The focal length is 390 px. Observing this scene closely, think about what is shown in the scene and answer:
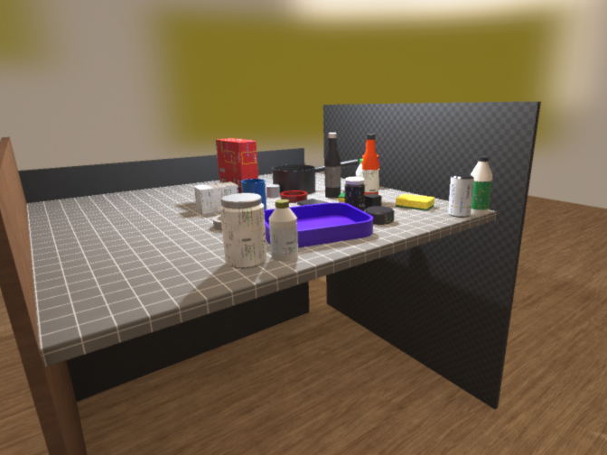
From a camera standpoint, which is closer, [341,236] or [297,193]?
[341,236]

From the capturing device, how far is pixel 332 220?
112.4 centimetres

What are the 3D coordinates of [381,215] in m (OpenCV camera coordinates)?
(0.218, -0.035, 1.067)

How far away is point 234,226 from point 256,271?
0.102 m

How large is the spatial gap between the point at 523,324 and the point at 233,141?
1.849 metres

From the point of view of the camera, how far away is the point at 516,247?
129.7 cm

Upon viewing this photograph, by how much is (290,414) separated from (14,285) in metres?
1.268

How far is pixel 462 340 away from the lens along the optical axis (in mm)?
1575

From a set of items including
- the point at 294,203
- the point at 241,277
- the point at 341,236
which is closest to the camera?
the point at 241,277

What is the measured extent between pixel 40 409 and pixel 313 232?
0.576 meters

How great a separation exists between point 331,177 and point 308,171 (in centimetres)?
10.9

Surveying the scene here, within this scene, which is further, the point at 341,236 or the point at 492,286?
the point at 492,286

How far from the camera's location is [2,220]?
50.9 cm

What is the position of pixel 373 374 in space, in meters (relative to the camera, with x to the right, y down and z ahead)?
(0.321, 0.674, 1.756)

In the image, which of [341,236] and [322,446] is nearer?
[341,236]

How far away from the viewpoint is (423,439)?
139.4cm

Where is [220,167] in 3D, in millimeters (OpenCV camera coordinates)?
(-287, -210, 1385)

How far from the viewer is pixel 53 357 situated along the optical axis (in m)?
0.585

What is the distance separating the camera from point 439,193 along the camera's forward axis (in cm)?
153.3

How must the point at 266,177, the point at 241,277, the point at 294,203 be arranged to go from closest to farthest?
the point at 241,277, the point at 294,203, the point at 266,177

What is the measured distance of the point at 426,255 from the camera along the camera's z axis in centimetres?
165.1

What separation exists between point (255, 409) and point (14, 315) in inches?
49.07

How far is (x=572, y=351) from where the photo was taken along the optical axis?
71.42 inches
